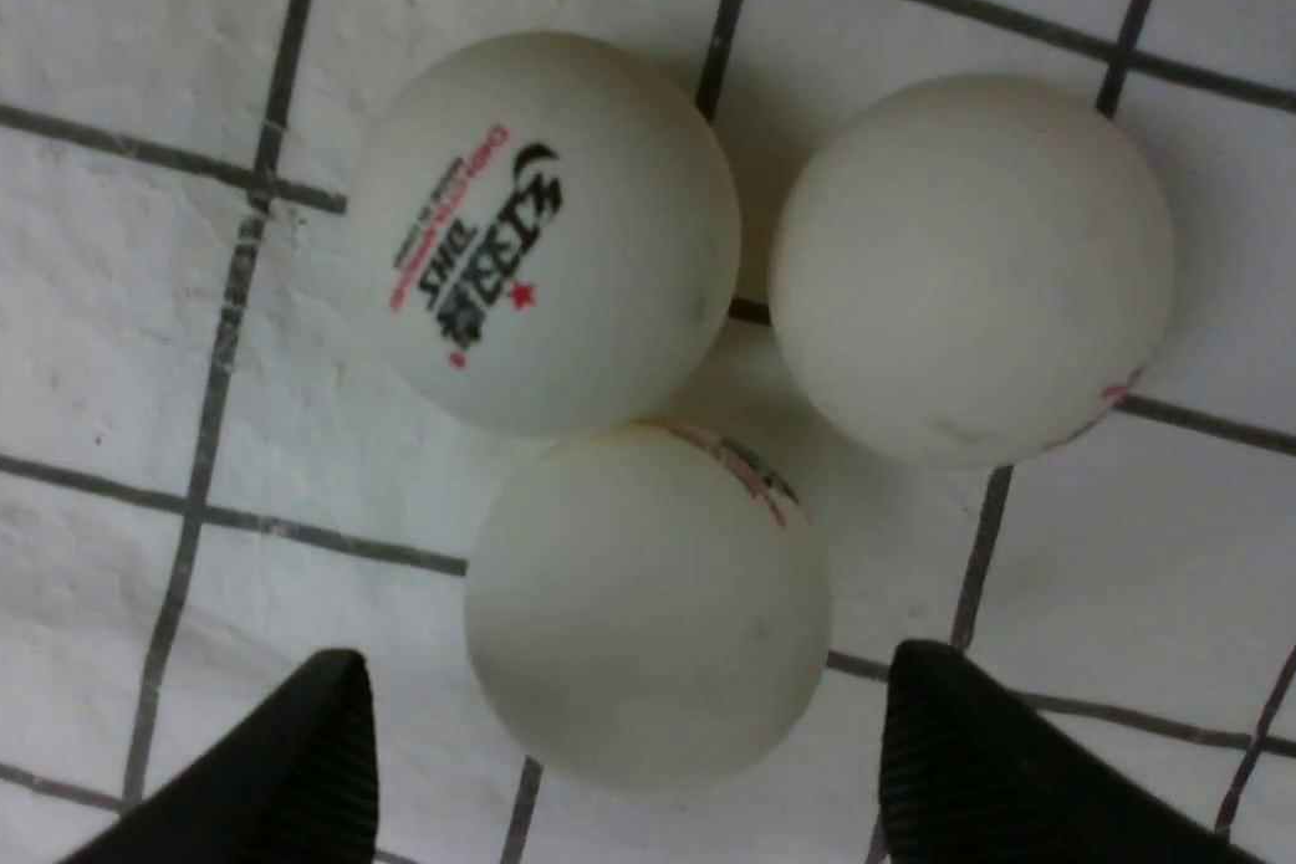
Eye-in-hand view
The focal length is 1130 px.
The plain ball at x=974, y=269 width (cm)?
Answer: Side to side, the width of the plain ball at x=974, y=269 is about 3.8 cm.
depth check: the bench at x=21, y=343 vs the logo ball at x=546, y=231, which is farther
Answer: Comparing how far the bench at x=21, y=343 and the logo ball at x=546, y=231 are from the camera, the farther is the bench.
